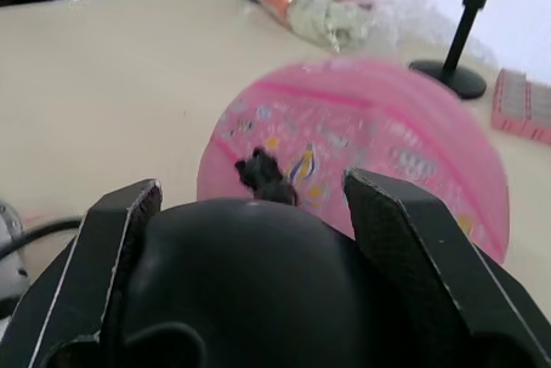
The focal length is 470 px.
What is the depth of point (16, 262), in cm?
25.4
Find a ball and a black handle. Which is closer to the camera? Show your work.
Ball: at (388, 135), depth ≈ 21.6 cm
Black handle: at (261, 323), depth ≈ 6.3 cm
Compare the depths: 6.3 < 21.6
Closer to the camera: black handle
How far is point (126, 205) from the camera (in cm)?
7.9
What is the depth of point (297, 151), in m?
0.23
